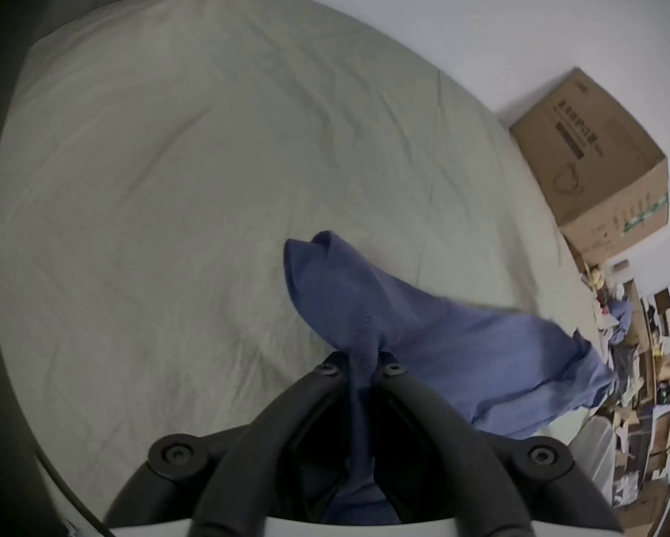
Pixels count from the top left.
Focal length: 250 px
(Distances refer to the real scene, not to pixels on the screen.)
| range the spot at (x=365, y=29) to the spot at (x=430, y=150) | 61.7 cm |
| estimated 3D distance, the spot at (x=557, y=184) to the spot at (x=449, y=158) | 68.8 cm |
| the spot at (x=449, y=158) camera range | 34.8 cm |
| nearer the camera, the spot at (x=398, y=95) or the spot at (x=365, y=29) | The spot at (x=398, y=95) |
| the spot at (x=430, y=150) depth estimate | 32.8 cm |
